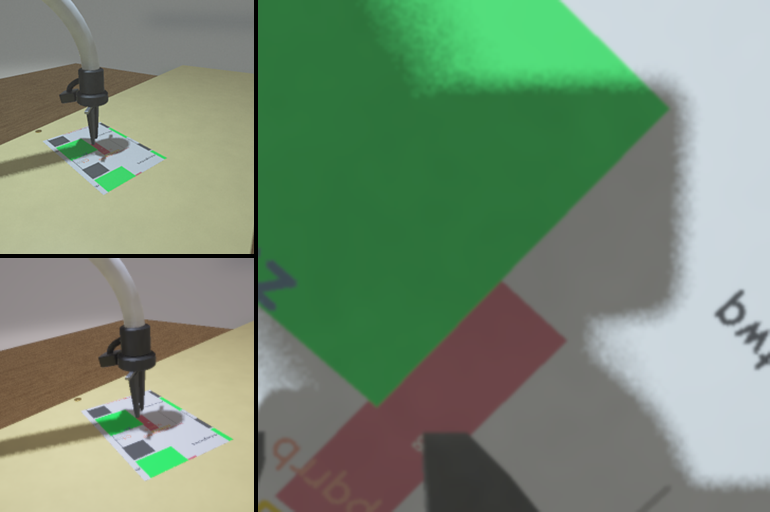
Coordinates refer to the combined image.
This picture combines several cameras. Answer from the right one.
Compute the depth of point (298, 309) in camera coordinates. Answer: 5.4 in, roughly.
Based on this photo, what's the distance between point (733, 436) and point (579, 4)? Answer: ~3.9 in
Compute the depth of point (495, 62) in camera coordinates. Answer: Close to 5.2 in.
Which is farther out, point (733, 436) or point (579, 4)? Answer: Point (733, 436), it's more distant.
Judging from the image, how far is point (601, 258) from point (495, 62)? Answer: 1.8 in or so.
